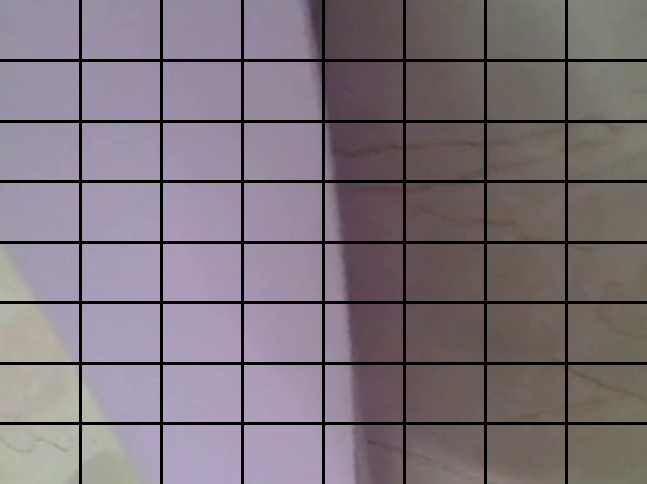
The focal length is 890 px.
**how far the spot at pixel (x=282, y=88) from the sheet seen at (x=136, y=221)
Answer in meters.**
0.039 m.

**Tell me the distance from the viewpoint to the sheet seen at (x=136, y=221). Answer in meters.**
0.126 m.

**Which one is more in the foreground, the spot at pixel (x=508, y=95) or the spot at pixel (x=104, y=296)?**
The spot at pixel (x=508, y=95).

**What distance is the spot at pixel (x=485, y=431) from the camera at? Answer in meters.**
0.103 m.

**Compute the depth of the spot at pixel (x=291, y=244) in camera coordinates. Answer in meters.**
0.107 m.

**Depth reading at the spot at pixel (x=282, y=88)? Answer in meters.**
0.096 m.

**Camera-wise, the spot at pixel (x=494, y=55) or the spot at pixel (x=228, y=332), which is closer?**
The spot at pixel (x=494, y=55).

